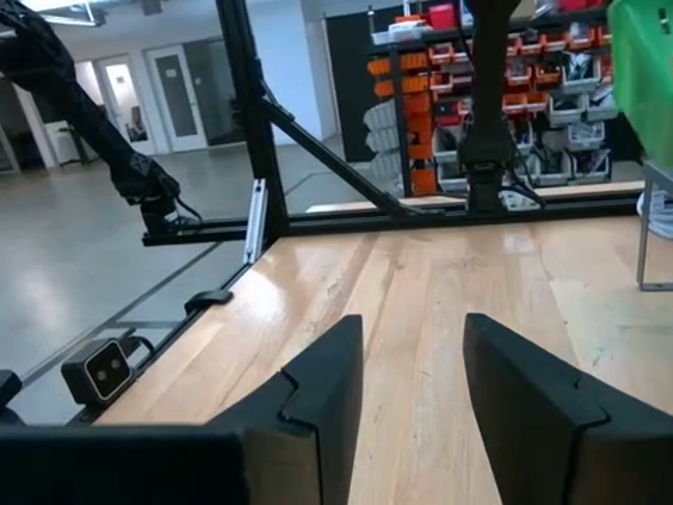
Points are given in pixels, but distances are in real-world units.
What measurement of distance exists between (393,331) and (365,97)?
387.0 centimetres

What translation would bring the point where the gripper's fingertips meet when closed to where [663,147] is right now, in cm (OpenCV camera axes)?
(14.6, -7.1, 10.6)

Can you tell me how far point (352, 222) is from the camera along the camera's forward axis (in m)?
0.78

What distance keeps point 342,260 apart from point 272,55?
4573mm

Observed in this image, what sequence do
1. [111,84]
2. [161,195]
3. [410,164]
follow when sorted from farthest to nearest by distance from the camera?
1. [111,84]
2. [410,164]
3. [161,195]

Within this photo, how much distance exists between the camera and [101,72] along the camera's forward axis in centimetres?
477.5

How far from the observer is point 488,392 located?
0.282ft

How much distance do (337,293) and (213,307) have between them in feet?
0.53

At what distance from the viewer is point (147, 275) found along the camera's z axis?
2862 mm

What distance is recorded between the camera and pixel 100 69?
15.639 feet

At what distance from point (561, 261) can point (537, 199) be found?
0.18 m

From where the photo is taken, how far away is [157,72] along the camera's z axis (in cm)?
474.6

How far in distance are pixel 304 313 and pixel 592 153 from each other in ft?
6.94

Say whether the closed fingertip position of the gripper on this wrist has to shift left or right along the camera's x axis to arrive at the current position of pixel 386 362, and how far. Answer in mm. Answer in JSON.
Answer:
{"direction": "right", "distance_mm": 29}

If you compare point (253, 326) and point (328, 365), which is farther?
point (253, 326)

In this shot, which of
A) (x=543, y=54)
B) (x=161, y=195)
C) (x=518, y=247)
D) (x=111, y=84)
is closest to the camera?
(x=518, y=247)

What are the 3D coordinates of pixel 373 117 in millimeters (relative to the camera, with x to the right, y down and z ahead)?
(232, -836, 2787)

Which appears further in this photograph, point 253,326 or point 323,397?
point 253,326

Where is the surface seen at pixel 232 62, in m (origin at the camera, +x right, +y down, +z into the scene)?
(-0.162, -0.297, 0.717)

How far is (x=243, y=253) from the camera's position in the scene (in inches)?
30.64

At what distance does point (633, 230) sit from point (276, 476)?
0.70 metres

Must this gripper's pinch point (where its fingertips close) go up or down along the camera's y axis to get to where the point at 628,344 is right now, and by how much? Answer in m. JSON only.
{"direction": "down", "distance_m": 0.063}

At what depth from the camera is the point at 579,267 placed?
53.1cm

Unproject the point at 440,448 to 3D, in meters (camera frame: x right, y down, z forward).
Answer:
(0.075, 0.139, 0.317)

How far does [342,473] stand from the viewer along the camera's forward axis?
7.8cm

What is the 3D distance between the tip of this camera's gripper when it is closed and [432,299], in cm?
42.3

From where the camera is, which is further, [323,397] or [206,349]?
[206,349]
